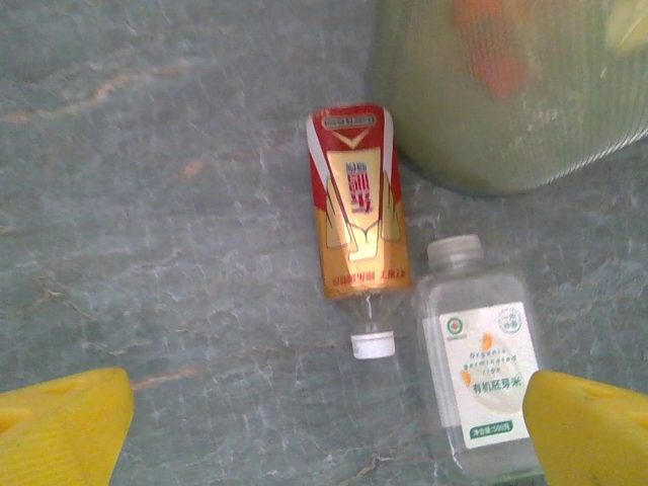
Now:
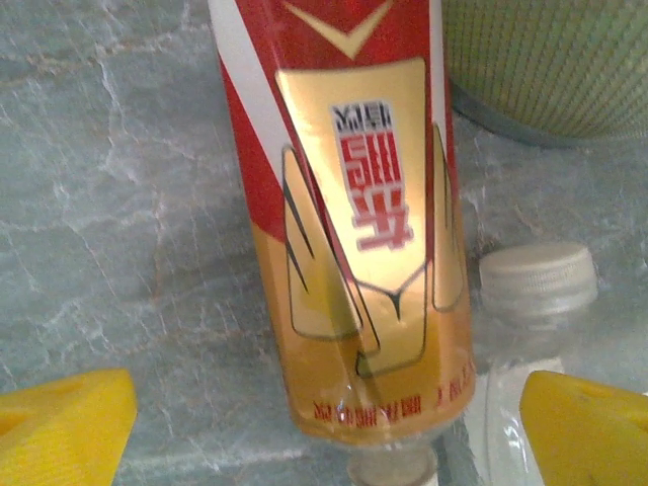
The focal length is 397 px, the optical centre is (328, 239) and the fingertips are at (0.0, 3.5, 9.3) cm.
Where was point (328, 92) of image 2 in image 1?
[344, 159]
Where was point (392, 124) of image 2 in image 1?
[367, 170]
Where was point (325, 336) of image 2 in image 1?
[337, 246]
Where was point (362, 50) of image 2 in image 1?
[357, 145]
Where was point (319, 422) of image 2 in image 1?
[334, 287]
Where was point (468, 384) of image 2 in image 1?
[402, 277]
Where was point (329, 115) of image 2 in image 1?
[344, 166]
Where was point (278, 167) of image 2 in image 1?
[325, 184]
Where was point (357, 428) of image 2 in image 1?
[348, 284]
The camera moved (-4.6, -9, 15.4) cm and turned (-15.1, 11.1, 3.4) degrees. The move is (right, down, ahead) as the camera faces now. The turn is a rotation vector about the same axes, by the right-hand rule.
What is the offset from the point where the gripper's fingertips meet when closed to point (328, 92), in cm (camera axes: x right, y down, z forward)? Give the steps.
Same point in image 1: (344, 159)
Lens distortion: small
With the camera's turn undone = (344, 159) rotated by (15.1, -11.1, -3.4) degrees = (255, 40)
Shift in x = 255 - 328 = -73 px
Pixels from centre = 255 - 328 = -73 px
Depth = (focal length · move right - pixels from centre · move ahead) / shift = (397 · (-4.6) - (-73) · 15.4) / (-73) = (-1826.2 - (-1124.2)) / (-73) = -702 / (-73) = 9.6 cm
Right of the camera = (x - centre x) · depth / focal length = (328 - 328) · 9.6 / 397 = 0.0 cm
Down from the camera = (y - centre y) · depth / focal length = (92 - 239) · 9.6 / 397 = -3.6 cm
Offset = (right, down, depth) - fingertips = (0.0, -3.6, 9.6) - (0.0, 3.5, 9.3) = (0.0, -7.1, 0.3) cm
Is that point where the fingertips would close? no
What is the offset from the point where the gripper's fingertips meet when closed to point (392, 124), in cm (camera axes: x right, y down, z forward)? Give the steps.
Same point in image 1: (367, 170)
Lens distortion: small
With the camera's turn undone = (367, 170) rotated by (15.1, -11.1, -3.4) degrees = (282, 54)
Shift in x = 282 - 392 = -110 px
Pixels from centre = 282 - 328 = -46 px
Depth = (focal length · move right - pixels from centre · move ahead) / shift = (397 · (-4.6) - (-46) · 15.4) / (-110) = (-1826.2 - (-708.4)) / (-110) = -1117.8 / (-110) = 10.2 cm
Right of the camera = (x - centre x) · depth / focal length = (392 - 328) · 10.2 / 397 = 1.6 cm
Down from the camera = (y - centre y) · depth / focal length = (124 - 239) · 10.2 / 397 = -3.0 cm
Offset = (right, down, depth) - fingertips = (1.6, -3.0, 10.2) - (0.0, 3.5, 9.3) = (1.6, -6.5, 0.9) cm
Is that point where the fingertips would close? no
